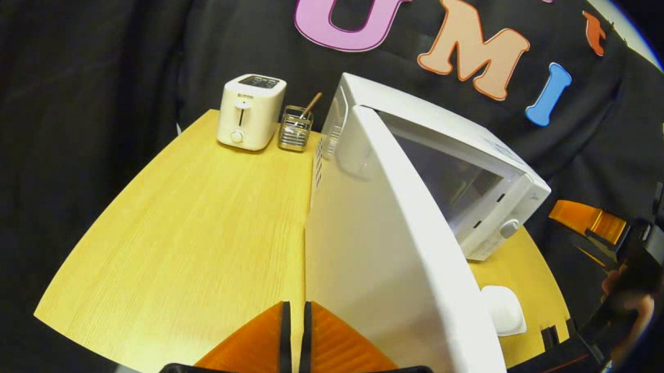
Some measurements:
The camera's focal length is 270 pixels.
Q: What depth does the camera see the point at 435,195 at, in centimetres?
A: 55.9
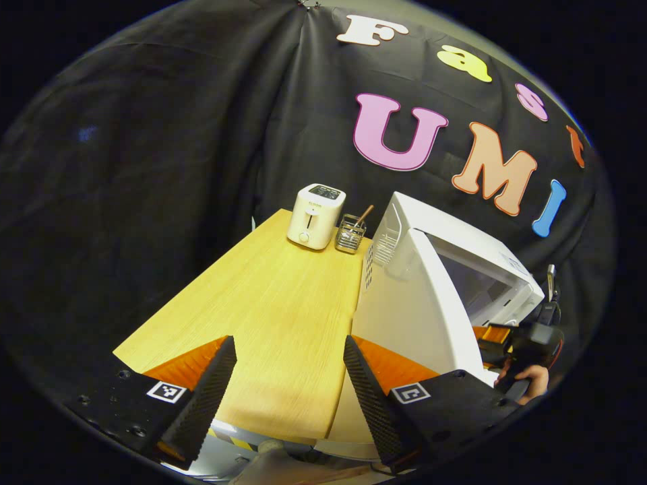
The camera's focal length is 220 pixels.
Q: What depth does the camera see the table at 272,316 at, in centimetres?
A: 36.7
